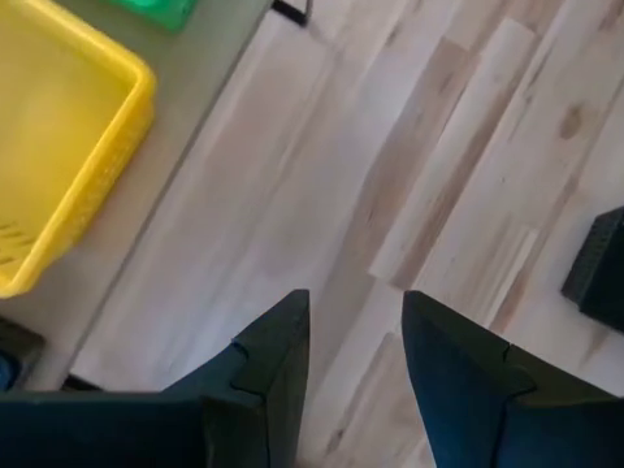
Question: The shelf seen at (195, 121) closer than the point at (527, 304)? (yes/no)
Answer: yes

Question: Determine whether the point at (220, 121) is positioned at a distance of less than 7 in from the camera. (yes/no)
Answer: no

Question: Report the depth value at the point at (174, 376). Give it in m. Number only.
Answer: 0.386

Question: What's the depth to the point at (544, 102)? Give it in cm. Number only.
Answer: 40.3

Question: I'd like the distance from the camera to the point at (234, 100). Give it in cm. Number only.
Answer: 38.5

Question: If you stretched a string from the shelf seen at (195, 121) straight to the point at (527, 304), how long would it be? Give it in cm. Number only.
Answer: 35.0

